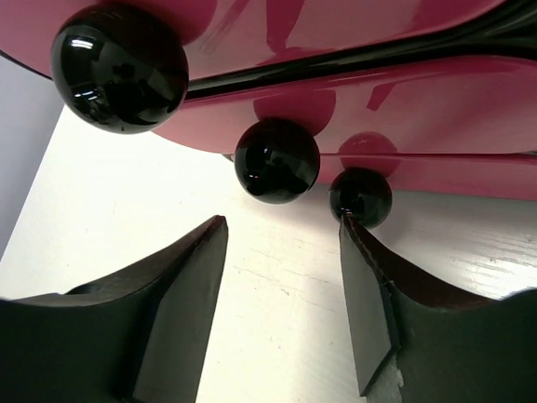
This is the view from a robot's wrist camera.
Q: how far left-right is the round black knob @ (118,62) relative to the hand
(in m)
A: That's 0.033 m to the left.
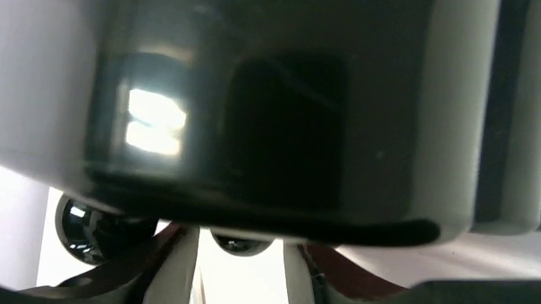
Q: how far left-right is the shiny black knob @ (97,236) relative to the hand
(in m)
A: That's 0.040 m to the left.
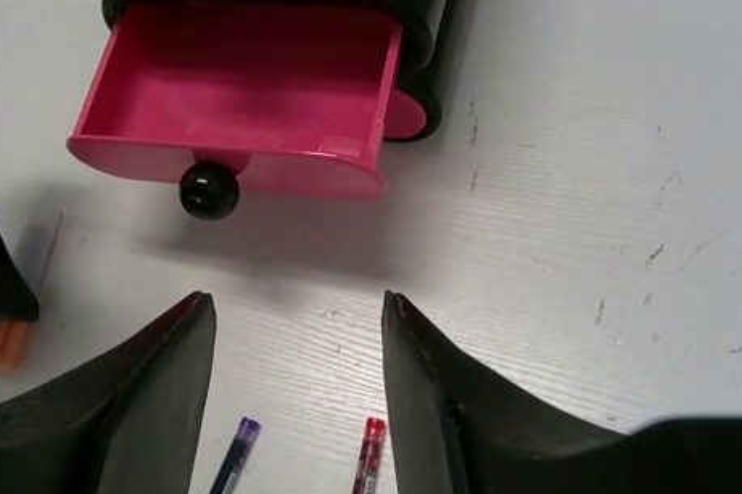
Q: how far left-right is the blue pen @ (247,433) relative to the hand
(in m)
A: That's 0.036 m to the left.
